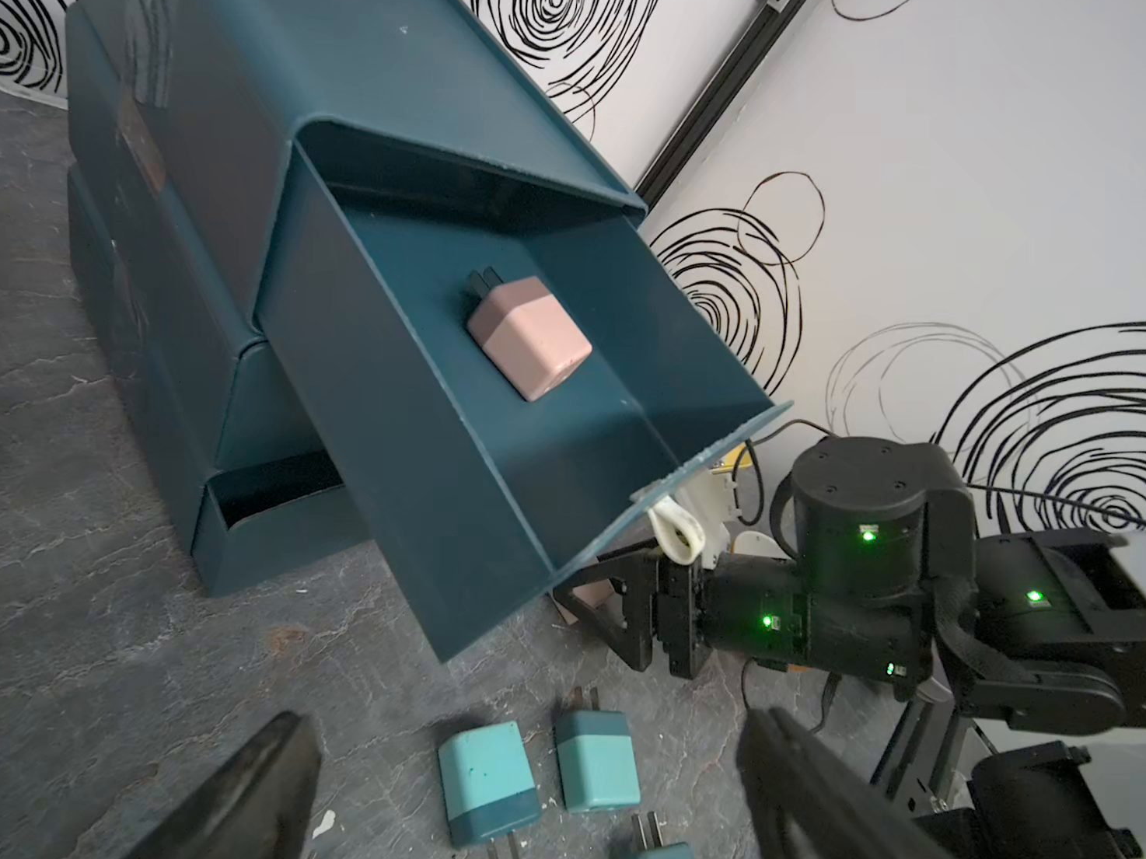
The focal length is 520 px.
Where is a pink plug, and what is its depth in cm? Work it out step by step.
Location: (530, 335)
Edges: (476, 274), (565, 380)
Apparent size = sqrt((565 - 476)^2 + (380 - 274)^2) = 138 px
Real size ≈ 6.6 cm
Depth = focal length * real size / apparent size = 520 * 6.6 / 138 = 24.9 cm
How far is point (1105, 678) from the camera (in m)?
0.226
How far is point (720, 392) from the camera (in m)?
0.258
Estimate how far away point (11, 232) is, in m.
0.322
